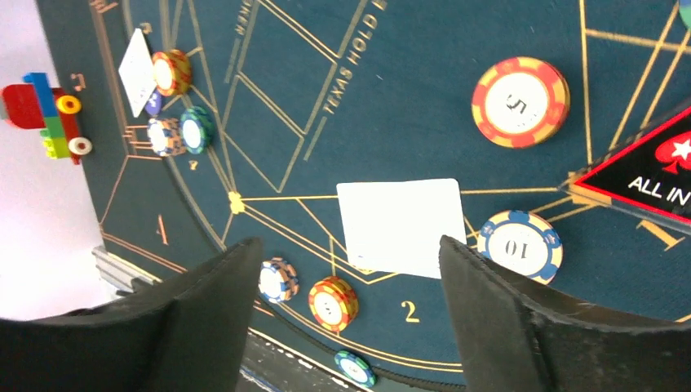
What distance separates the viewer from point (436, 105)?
201mm

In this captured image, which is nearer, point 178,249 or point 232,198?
point 232,198

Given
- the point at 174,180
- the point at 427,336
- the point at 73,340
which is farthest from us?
the point at 174,180

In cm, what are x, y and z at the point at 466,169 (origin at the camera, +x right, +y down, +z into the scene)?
(6.8, -1.5, 19.9)

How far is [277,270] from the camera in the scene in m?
0.311

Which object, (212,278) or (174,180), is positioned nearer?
(212,278)

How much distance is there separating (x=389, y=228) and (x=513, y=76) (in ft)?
0.402

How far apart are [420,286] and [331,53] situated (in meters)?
0.167

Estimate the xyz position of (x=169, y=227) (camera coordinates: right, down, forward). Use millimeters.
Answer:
(-234, 42, 472)

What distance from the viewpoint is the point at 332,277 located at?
28.9 centimetres

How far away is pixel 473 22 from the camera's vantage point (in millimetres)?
178

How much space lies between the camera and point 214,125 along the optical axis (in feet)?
1.122

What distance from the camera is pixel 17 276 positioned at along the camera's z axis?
63.7 cm

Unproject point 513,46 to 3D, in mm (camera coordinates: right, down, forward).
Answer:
(81, -72, 169)

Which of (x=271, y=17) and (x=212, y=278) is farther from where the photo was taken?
(x=271, y=17)

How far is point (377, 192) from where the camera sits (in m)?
0.242

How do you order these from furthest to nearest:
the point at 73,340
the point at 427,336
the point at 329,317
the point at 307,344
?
the point at 307,344
the point at 329,317
the point at 427,336
the point at 73,340

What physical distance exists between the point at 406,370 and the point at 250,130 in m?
0.234

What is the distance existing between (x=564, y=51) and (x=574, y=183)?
0.197 feet

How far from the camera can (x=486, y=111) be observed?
6.64 inches

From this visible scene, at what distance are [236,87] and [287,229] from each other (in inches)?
5.12

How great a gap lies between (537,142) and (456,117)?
1.93 inches

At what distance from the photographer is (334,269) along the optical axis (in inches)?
11.32
